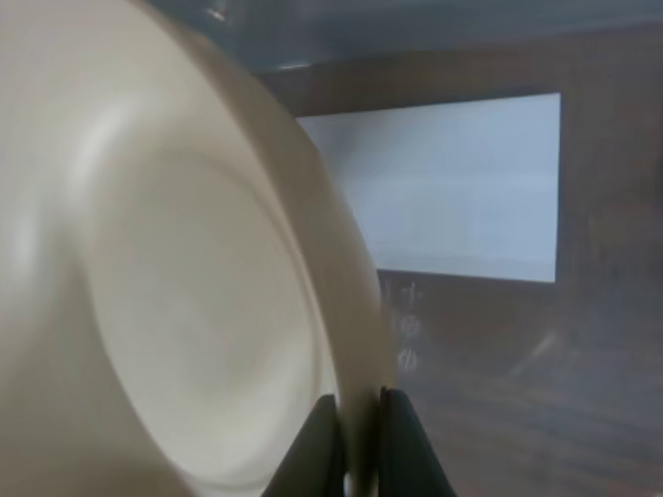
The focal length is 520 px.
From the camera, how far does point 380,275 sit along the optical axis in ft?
0.784

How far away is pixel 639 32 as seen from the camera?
17.7cm

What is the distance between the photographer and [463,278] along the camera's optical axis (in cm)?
22.0

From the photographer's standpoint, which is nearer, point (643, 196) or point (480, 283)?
point (643, 196)

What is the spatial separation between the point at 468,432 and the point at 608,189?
118 mm

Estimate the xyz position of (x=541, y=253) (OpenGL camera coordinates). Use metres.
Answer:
(0.083, -0.002, -0.202)

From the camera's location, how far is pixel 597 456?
199 millimetres

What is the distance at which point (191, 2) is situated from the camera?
0.290 m

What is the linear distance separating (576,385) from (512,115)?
10.9 centimetres

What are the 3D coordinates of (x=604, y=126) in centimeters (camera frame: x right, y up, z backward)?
(10.1, 4.5, -18.6)

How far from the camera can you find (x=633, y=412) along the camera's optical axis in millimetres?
190

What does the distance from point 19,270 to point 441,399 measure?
174 mm

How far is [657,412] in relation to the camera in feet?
0.610

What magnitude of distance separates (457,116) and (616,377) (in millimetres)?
120

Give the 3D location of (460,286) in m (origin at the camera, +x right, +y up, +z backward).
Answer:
(0.056, -0.016, -0.221)

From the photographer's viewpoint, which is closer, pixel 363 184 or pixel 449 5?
pixel 449 5

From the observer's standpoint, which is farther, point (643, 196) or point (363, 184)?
point (363, 184)

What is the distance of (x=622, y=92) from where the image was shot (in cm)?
18.1

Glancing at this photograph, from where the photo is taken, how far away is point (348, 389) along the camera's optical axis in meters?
0.085

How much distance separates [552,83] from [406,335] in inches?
4.84

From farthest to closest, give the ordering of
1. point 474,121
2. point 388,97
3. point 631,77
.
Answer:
point 388,97
point 474,121
point 631,77

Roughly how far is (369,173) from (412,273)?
0.050m

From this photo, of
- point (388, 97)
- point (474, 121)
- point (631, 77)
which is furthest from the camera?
point (388, 97)
